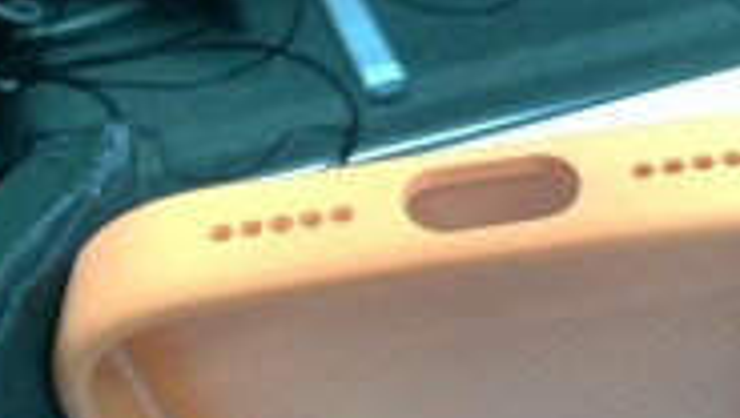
How far away does the orange phone case at [500, 347] sit from the point where this was shot?
1) 0.6 ft 2) 0.4 ft 3) 0.2 ft 4) 0.3 ft
4

Which lies at a shorter distance from the camera: point [18, 86] or point [239, 223]?
1) point [18, 86] 2) point [239, 223]
2

what is distance of point [255, 411] to the camera
1) 0.5 ft 2) 0.3 ft
2

Depth reading at point [339, 126]?
1) 4.6 ft 2) 41.4 ft 3) 9.6 ft 4) 20.0 ft
1

